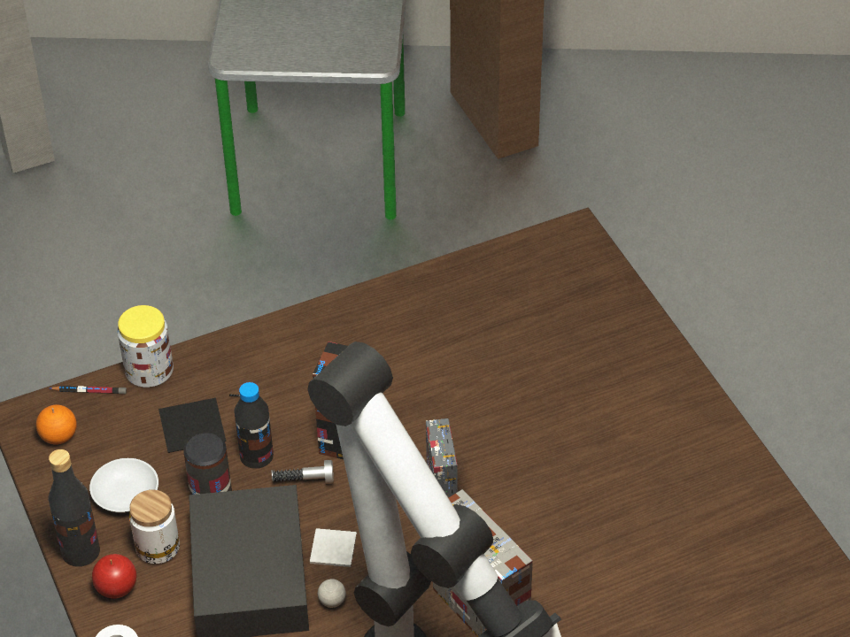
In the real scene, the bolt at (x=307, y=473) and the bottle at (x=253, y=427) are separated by 0.12 m, point to point.
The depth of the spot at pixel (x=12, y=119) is 4.94 m.
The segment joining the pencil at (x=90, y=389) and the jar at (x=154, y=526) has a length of 0.39 m.
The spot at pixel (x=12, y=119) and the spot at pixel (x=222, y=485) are 2.05 m apart.
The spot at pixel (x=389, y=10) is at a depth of 4.75 m.
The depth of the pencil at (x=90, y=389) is 3.36 m.
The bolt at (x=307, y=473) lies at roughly 3.21 m from the camera.
